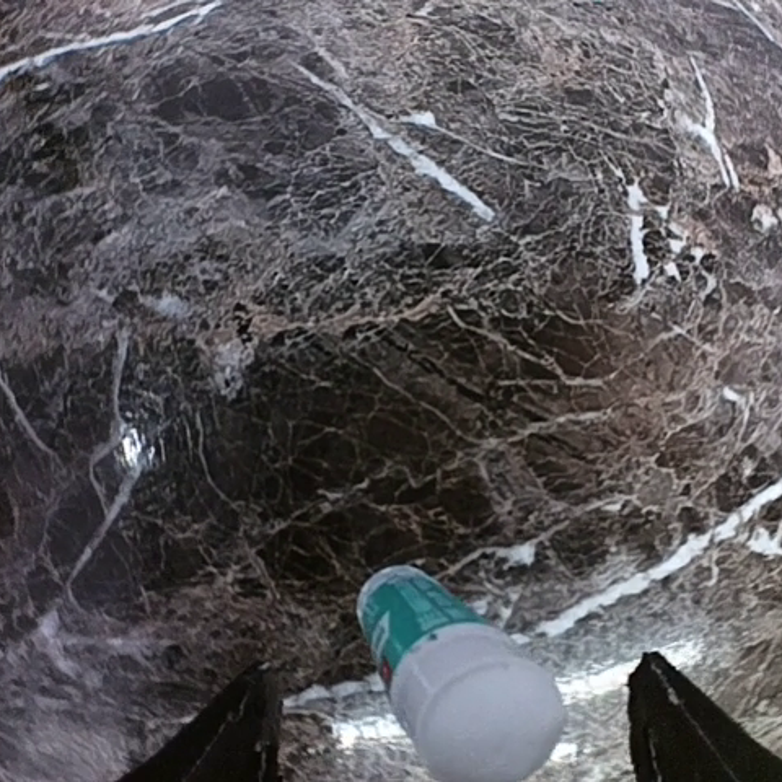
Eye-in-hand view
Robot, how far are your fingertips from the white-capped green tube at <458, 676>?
About 0.029 m
